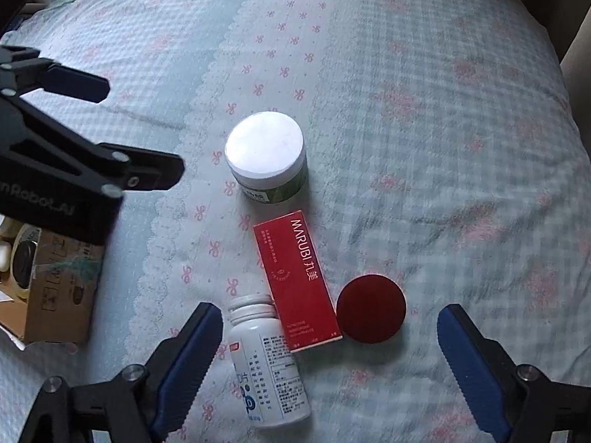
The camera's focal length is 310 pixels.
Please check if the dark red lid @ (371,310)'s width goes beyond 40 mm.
yes
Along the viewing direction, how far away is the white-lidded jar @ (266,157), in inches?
around 9.6 in
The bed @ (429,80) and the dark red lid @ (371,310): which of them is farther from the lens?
the bed
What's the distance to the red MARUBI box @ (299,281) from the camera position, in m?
around 0.230 m
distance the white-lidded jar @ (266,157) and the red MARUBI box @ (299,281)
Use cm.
around 10.1 cm
